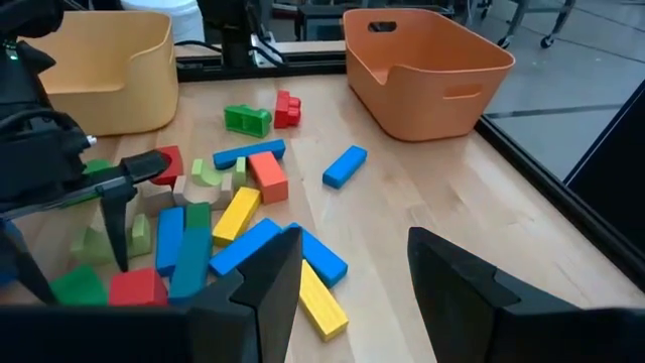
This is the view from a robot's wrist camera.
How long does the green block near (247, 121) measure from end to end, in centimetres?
6.8
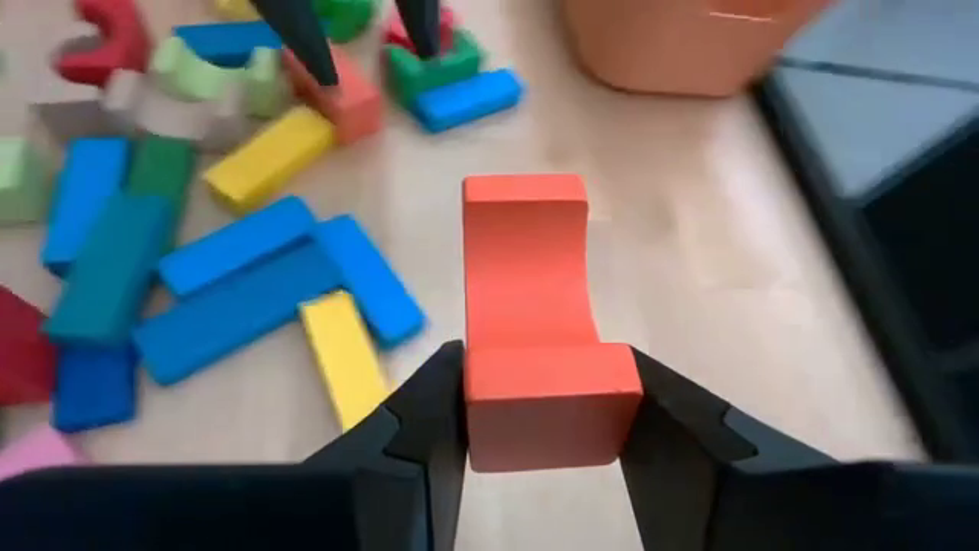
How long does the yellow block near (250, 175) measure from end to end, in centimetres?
7.4
